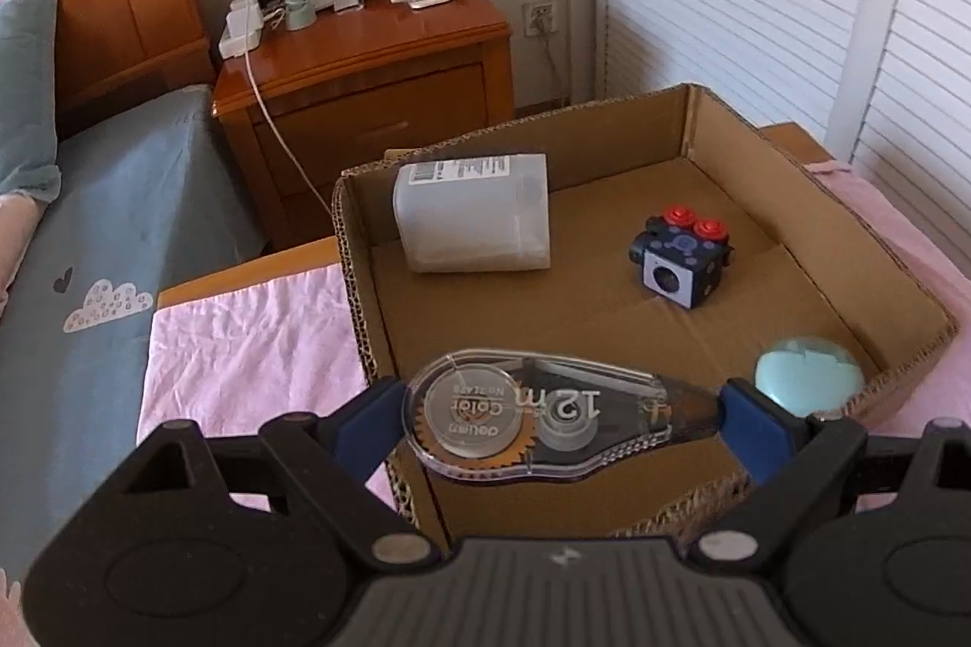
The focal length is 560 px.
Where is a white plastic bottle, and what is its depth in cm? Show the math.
Location: (472, 222)
Endpoints: (394, 217), (548, 211)
Apparent span = √((548 - 394)² + (217 - 211)²) = 154 px
Physical span ≈ 8.3 cm
Depth = focal length · physical span / apparent span = 560 · 8.3 / 154 = 30.2 cm
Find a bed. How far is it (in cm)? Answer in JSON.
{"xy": [109, 216], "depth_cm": 53.1}
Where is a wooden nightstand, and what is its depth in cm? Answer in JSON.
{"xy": [363, 82], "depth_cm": 75.8}
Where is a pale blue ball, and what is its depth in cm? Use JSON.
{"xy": [810, 377], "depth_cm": 24.3}
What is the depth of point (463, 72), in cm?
82.9
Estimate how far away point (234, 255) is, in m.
0.703
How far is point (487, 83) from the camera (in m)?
0.860
